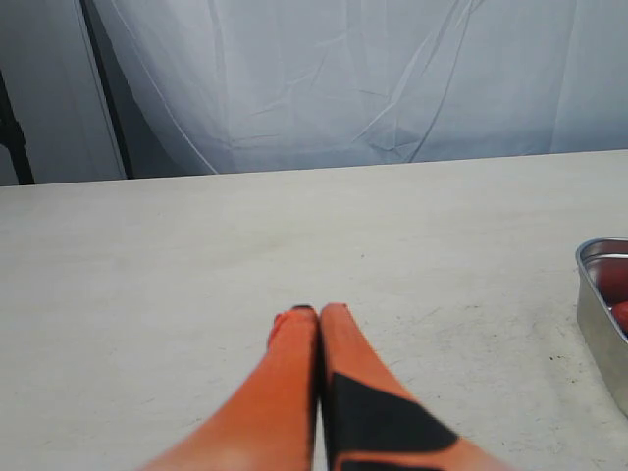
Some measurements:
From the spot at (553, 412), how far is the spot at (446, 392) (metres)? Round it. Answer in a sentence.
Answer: Measured in 3D, the distance from the spot at (553, 412) to the spot at (446, 392) is 0.07 m.
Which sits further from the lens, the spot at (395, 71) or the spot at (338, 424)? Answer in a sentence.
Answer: In this photo, of the spot at (338, 424) and the spot at (395, 71), the more distant one is the spot at (395, 71).
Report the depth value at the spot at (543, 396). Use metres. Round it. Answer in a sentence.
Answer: The camera sees the spot at (543, 396) at a depth of 0.34 m.
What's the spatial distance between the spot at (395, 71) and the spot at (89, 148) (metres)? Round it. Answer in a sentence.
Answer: The segment joining the spot at (395, 71) and the spot at (89, 148) has a length of 0.51 m.
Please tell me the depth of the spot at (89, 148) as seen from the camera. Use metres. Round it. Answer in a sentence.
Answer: As far as I can tell, the spot at (89, 148) is 0.81 m from the camera.
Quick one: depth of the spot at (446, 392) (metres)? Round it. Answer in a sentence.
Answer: The camera sees the spot at (446, 392) at a depth of 0.35 m.
